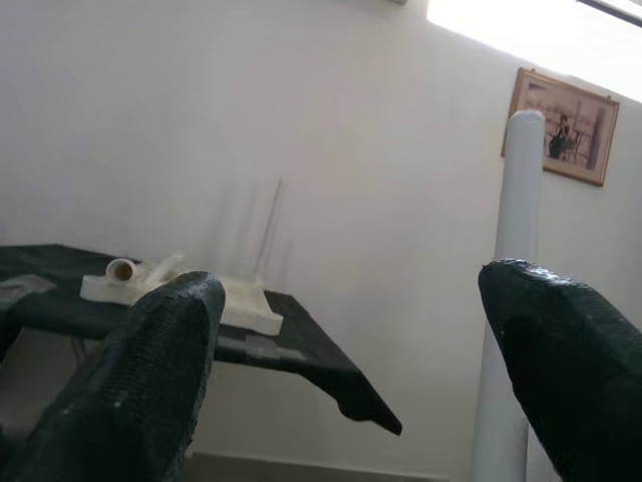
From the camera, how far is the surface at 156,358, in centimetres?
6.6

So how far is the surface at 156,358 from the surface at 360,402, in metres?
0.781

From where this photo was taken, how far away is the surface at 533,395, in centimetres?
7.7

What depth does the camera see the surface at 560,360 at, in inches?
2.7

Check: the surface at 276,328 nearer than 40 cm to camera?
No.

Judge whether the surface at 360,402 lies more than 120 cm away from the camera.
No.

